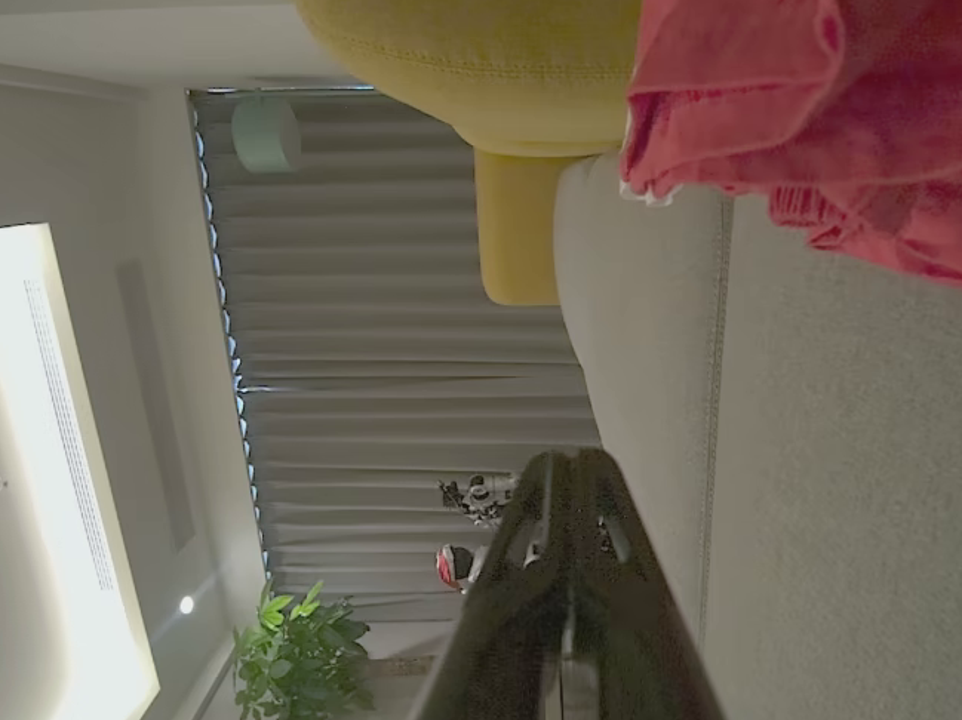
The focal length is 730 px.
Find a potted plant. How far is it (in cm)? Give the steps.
Location: (300, 668)
Endpoints: (245, 719), (353, 611)
Size in pixels = √((353 − 245)² + (719 − 611)²) = 153 px
Physical size ≈ 70.8 cm
Depth = focal length × physical size / size in pixels = 730 × 70.8 / 153 = 337.8 cm
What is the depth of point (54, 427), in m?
3.00
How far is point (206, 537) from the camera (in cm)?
413.0
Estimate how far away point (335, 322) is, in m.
3.87
